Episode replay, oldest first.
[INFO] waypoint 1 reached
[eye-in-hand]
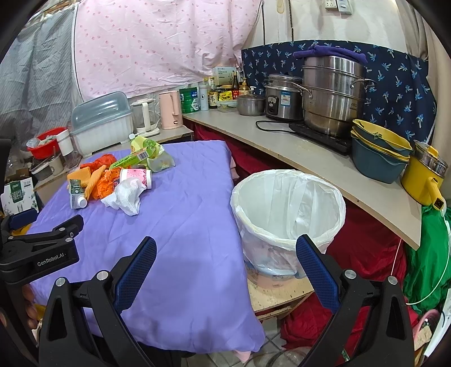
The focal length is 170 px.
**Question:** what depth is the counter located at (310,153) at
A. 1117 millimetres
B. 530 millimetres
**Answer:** B. 530 millimetres

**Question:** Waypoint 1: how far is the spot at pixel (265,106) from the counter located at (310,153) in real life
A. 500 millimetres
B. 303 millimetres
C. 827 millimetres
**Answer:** A. 500 millimetres

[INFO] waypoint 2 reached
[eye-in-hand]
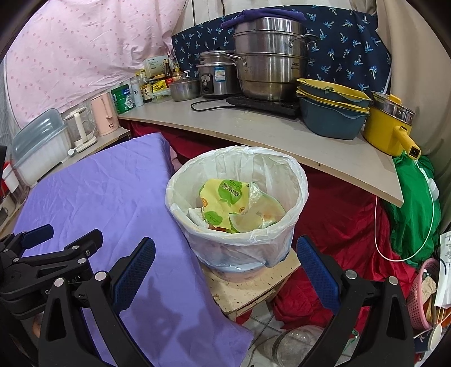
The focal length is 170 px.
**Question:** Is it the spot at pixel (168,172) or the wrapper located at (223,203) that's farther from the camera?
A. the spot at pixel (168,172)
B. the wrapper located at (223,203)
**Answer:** A. the spot at pixel (168,172)

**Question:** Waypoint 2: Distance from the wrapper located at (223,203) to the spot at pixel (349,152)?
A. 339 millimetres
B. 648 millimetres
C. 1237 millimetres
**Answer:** A. 339 millimetres

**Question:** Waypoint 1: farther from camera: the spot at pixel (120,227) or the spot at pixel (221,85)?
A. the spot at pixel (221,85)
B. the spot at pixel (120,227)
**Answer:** A. the spot at pixel (221,85)

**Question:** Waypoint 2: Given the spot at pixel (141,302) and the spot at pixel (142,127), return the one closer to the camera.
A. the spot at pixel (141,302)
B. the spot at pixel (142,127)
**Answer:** A. the spot at pixel (141,302)

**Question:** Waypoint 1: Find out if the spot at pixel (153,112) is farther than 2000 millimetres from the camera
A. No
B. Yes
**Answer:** A. No

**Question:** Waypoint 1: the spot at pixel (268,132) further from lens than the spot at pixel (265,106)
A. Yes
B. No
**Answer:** B. No

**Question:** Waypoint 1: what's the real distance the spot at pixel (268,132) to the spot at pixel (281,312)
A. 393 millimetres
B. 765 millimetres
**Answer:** B. 765 millimetres

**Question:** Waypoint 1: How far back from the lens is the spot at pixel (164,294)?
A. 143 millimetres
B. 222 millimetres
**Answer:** B. 222 millimetres

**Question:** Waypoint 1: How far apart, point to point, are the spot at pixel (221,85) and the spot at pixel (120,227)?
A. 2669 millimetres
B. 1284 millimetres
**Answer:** B. 1284 millimetres

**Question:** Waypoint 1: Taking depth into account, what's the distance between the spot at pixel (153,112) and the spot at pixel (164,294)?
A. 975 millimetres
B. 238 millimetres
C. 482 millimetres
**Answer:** A. 975 millimetres

